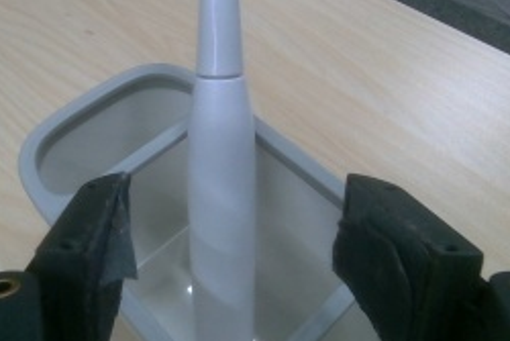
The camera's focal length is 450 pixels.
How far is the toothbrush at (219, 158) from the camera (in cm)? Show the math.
Physical size ≈ 2.2 cm
Endpoints: (188, 158), (253, 158)
Size in pixels = 253 − 188 = 65 px
Depth = focal length × physical size / size in pixels = 450 × 2.2 / 65 = 15.2 cm
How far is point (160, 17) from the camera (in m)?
0.367
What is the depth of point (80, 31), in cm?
36.0
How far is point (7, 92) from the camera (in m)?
0.324
